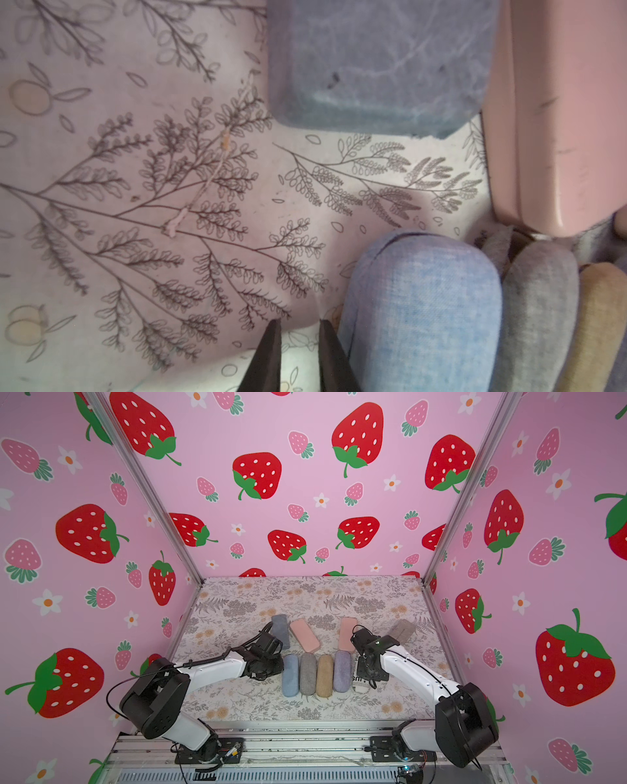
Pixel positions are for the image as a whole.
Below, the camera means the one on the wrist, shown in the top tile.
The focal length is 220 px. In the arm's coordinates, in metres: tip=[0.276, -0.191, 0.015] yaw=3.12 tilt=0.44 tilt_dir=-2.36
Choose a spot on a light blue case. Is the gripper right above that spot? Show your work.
Light blue case: pixel (421, 306)
Going straight down, the gripper lands at: (302, 317)
Offset right in the picture ≈ 0.034 m
Offset up in the picture ≈ 0.019 m
Picture right, in the arm's axes = (cos(yaw), sin(yaw)) = (cos(3.12), sin(3.12)) = (-1.000, 0.022)
Picture up, in the arm's axes = (-sin(yaw), cos(yaw)) = (-0.022, -1.000)
Move = offset right × picture right + offset up × picture up = 0.034 × (-1.000, 0.022) + 0.019 × (-0.022, -1.000) = (-0.034, -0.018) m
New position = tip + move = (0.276, -0.191) + (-0.034, -0.018) = (0.242, -0.209) m
Length of the move = √((-0.034)² + (-0.018)²) = 0.038 m
Lined up (within 0.02 m)? 0.038 ≥ 0.02, so no
